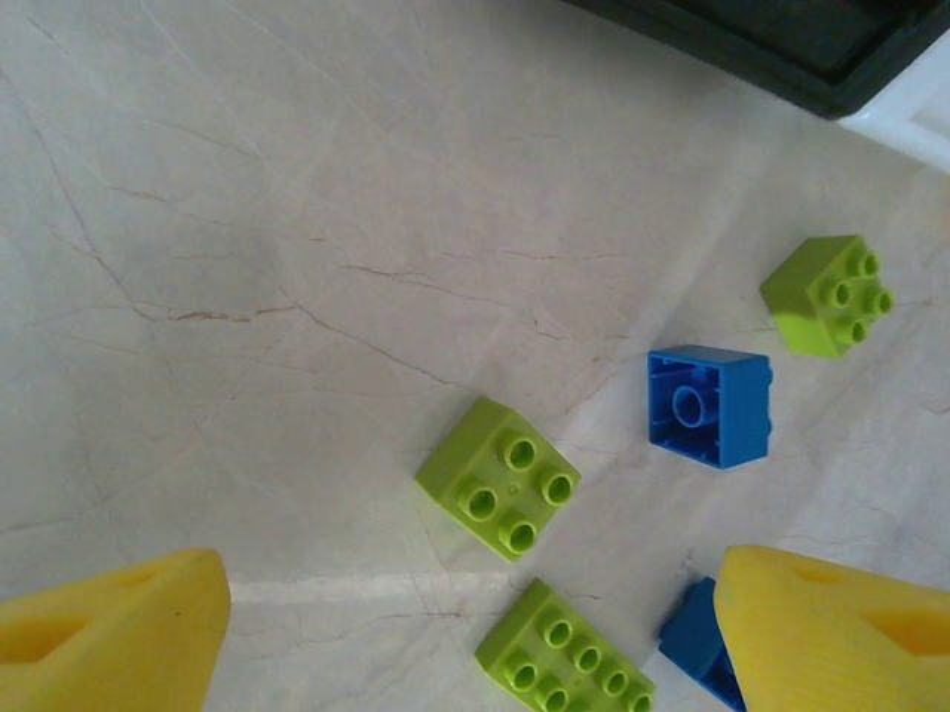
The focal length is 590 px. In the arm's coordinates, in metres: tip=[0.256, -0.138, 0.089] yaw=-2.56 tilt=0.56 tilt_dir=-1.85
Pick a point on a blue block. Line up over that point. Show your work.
Blue block: pixel (707, 392)
Spot straight below the gripper: (355, 465)
Offset right in the picture ≈ 0.100 m
Offset up in the picture ≈ 0.016 m
Picture right, in the arm's axes = (cos(yaw), sin(yaw)) = (cos(-2.56), sin(-2.56)) = (-0.836, -0.549)
Picture up, in the arm's axes = (-sin(yaw), cos(yaw)) = (0.549, -0.836)
Move = offset right * picture right + offset up * picture up = 0.100 * (-0.836, -0.549) + 0.016 * (0.549, -0.836) = (-0.075, -0.068) m
Target = tip + move = (0.256, -0.138) + (-0.075, -0.068) = (0.181, -0.206) m
Distance to move = sqrt((-0.075)^2 + (-0.068)^2) = 0.101 m
Lined up already (within 0.02 m)? 0.101 >= 0.02, so no
